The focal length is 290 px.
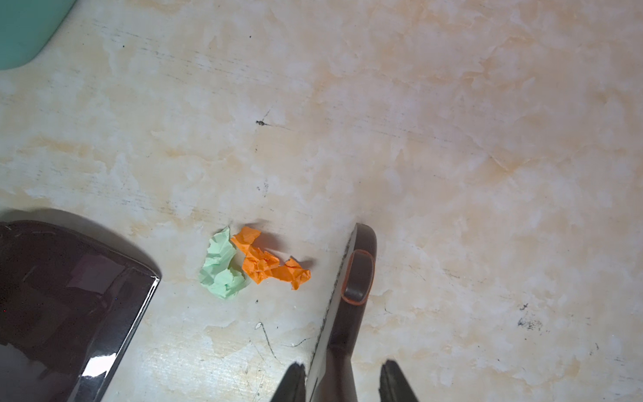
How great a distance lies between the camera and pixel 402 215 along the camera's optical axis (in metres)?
0.29

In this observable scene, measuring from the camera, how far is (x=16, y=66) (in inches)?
11.26

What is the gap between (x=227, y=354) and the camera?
27.7 cm

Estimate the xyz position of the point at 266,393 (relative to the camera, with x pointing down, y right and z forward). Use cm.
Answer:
(17.0, -5.1, 27.5)

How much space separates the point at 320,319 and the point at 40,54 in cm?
34.4

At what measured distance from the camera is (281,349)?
27.8 cm

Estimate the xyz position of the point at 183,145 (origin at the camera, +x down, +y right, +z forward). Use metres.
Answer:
(-0.048, -0.128, 0.288)

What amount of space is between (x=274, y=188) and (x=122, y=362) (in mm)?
202

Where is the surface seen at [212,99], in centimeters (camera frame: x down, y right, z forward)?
(-9.0, -10.2, 29.0)

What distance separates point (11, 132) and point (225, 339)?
26.0cm

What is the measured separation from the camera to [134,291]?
278mm

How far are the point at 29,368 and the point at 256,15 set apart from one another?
14.25 inches

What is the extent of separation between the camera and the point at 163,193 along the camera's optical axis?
0.935 ft

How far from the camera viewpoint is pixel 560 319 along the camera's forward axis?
0.28 metres

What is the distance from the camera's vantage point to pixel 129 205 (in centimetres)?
28.4

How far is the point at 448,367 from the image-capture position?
278 mm

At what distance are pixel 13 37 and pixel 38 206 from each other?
0.13m

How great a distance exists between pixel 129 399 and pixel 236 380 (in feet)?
0.32
